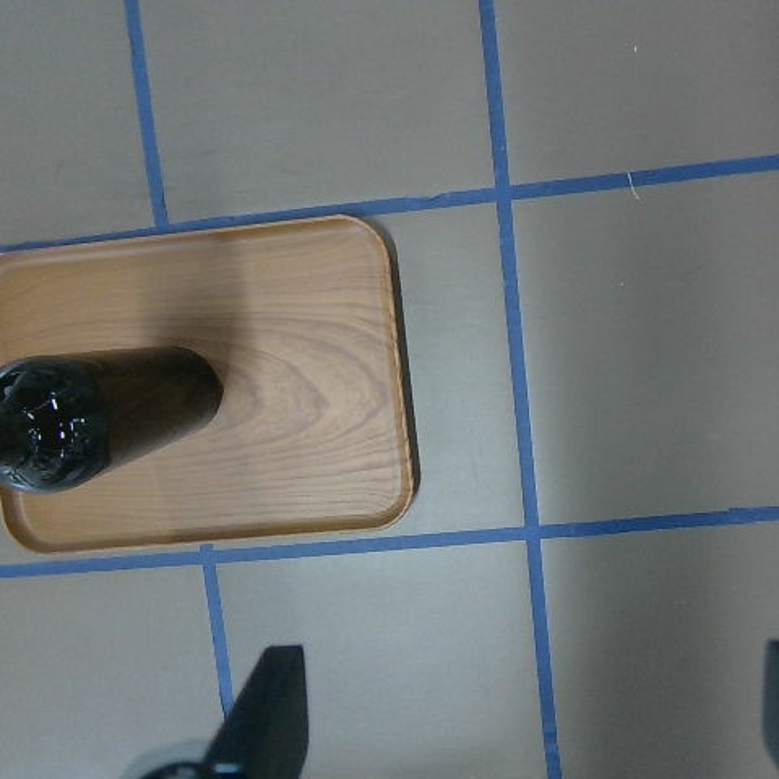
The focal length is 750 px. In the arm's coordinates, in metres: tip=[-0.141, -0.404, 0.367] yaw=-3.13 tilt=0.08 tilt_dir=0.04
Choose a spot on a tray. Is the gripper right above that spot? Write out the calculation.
Tray: pixel (284, 304)
Where the gripper would land: (529, 416)
Error right in the picture: about -0.172 m
Error up in the picture: about 0.081 m
Picture right, in the arm's axes = (cos(yaw), sin(yaw)) = (cos(-3.13), sin(-3.13)) = (-1.000, -0.012)
Picture up, in the arm's axes = (-sin(yaw), cos(yaw)) = (0.012, -1.000)
Move = error right * picture right + error up * picture up = -0.172 * (-1.000, -0.012) + 0.081 * (0.012, -1.000) = (0.173, -0.079) m
New position = tip + move = (-0.141, -0.404) + (0.173, -0.079) = (0.032, -0.483) m
Distance to move = sqrt(0.173^2 + (-0.079)^2) = 0.190 m
Lined up (within 0.02 m)? 0.190 >= 0.02, so no
